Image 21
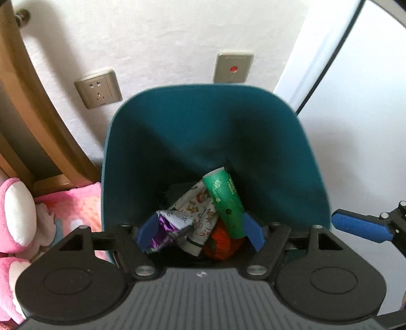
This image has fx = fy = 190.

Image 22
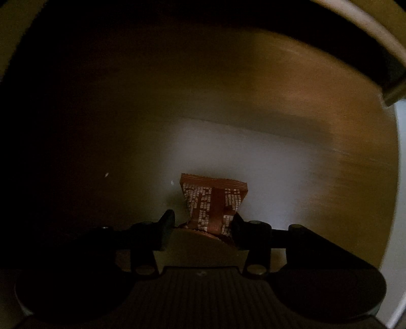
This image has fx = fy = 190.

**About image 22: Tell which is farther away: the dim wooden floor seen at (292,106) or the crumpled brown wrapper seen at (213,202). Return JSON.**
{"estimate": "dim wooden floor"}

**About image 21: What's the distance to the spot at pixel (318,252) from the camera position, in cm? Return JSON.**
{"estimate_cm": 6.2}

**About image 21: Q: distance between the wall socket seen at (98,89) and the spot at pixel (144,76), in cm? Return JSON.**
{"estimate_cm": 9.6}

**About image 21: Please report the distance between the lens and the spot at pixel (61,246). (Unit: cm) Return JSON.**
{"estimate_cm": 6.6}

